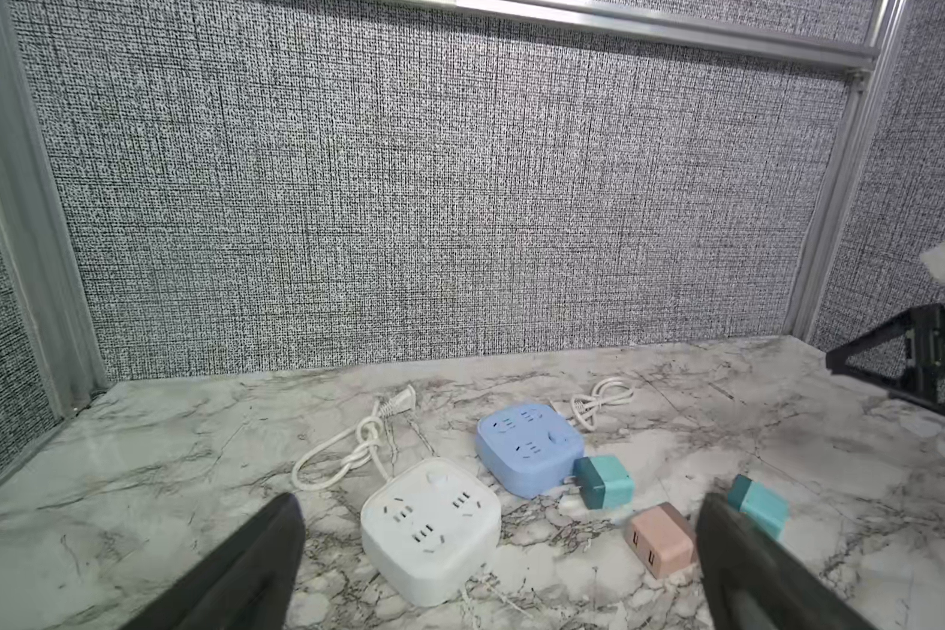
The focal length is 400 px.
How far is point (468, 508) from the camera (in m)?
0.34
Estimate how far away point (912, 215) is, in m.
0.65
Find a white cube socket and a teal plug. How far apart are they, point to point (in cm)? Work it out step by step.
White cube socket: at (432, 518), depth ≈ 32.8 cm
Teal plug: at (604, 482), depth ≈ 37.7 cm
Difference across the image ≈ 15.3 cm
Depth difference = 37.7 - 32.8 = 4.9 cm
Distance = sqrt(difference across the image^2 + depth difference^2) = sqrt(15.3^2 + 4.9^2) = 16.1 cm
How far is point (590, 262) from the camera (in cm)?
70.1
